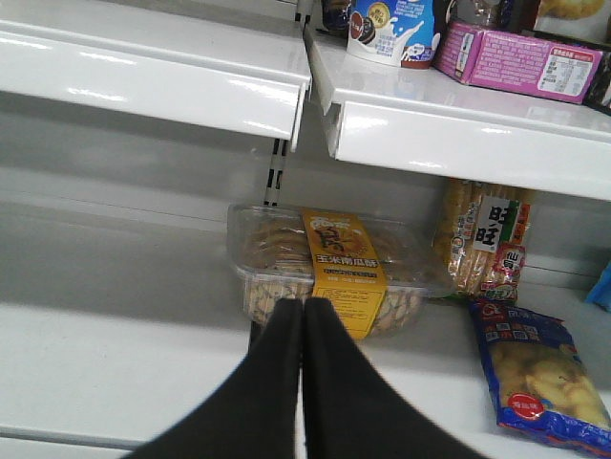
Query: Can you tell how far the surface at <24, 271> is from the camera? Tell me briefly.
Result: Roughly 531 millimetres from the viewpoint.
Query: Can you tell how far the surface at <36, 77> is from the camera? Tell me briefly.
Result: Roughly 235 millimetres from the viewpoint.
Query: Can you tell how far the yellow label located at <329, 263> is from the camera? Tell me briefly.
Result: Roughly 477 millimetres from the viewpoint.
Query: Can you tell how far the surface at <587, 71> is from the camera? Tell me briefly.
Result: Roughly 316 millimetres from the viewpoint.
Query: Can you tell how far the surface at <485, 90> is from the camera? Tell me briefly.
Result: Roughly 311 millimetres from the viewpoint.
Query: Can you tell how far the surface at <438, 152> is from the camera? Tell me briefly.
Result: Roughly 234 millimetres from the viewpoint.
